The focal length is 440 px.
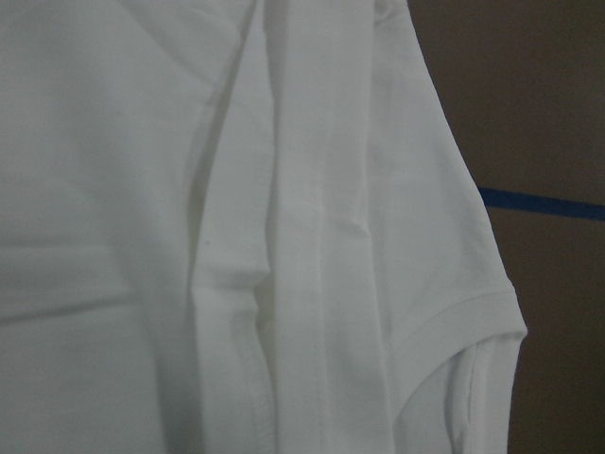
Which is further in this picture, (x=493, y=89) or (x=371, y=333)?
(x=493, y=89)

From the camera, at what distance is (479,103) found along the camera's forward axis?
24.1 cm

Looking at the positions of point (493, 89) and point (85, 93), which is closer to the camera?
point (85, 93)

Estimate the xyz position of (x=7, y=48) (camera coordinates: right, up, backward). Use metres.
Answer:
(-0.101, 0.060, -0.148)

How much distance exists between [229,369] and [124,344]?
0.122 ft

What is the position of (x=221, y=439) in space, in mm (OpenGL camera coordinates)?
(-29, -75, -154)

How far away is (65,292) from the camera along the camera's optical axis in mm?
142

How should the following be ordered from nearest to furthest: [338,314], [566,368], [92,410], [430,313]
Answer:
[92,410]
[338,314]
[430,313]
[566,368]

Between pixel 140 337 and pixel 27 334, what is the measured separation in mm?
33

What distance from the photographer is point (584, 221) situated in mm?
260

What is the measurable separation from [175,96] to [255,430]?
129mm

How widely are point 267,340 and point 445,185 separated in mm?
118

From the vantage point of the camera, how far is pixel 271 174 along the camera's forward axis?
0.181 metres

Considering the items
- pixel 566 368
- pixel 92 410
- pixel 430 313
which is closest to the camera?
pixel 92 410

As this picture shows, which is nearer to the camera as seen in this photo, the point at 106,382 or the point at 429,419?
the point at 106,382

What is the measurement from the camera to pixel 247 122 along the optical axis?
18.1 cm

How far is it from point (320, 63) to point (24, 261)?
0.144 metres

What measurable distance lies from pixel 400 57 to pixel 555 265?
14.2 cm

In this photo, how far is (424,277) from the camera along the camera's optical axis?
204mm

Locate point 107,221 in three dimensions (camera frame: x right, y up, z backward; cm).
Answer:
(-6.8, 0.1, -15.1)

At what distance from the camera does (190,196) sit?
165mm

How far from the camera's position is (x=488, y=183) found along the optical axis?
232 mm

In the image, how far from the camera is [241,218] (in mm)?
171
